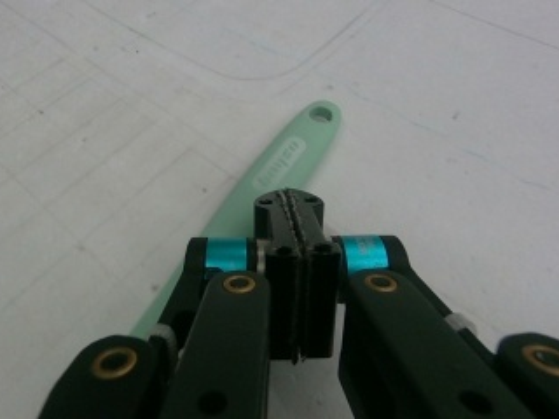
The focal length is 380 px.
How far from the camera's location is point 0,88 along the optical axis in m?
0.145

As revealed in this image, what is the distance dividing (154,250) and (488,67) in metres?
0.150

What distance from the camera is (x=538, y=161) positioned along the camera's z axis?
13.8cm

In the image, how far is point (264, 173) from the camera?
12.1 cm

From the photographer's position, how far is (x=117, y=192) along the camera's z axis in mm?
124

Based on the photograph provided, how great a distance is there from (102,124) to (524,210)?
0.149m

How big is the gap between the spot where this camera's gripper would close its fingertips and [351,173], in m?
0.039

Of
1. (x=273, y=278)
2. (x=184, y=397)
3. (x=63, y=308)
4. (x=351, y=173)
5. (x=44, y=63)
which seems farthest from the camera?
(x=44, y=63)

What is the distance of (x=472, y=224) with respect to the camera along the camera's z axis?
12.5 cm

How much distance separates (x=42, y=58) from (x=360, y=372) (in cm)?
17.3

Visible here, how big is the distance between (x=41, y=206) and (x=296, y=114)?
0.315 feet

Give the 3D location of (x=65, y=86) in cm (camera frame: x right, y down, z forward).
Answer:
(-8.7, -5.0, 14.7)

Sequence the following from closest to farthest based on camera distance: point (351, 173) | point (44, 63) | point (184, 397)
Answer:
point (184, 397) → point (351, 173) → point (44, 63)

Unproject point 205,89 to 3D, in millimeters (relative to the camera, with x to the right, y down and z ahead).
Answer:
(-30, -48, 149)

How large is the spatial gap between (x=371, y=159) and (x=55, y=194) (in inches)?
4.30

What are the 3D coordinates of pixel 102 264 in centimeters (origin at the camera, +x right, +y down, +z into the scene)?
(-5.4, 1.7, 11.1)

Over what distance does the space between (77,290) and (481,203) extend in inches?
5.07

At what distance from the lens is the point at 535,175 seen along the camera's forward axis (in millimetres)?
135

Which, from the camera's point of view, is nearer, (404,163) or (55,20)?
(404,163)

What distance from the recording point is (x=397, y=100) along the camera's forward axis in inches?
5.92

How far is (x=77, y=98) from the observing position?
144mm

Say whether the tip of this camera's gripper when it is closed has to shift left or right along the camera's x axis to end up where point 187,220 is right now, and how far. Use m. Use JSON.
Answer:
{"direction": "left", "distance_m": 0.028}

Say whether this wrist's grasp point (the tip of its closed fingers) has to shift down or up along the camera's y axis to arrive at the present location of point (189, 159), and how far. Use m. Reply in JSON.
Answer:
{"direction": "up", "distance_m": 0.026}

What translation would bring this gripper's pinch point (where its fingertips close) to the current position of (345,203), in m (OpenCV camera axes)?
(0.022, -0.010, 0.014)

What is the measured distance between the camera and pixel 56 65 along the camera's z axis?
0.501 feet

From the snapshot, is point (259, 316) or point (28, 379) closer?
point (259, 316)
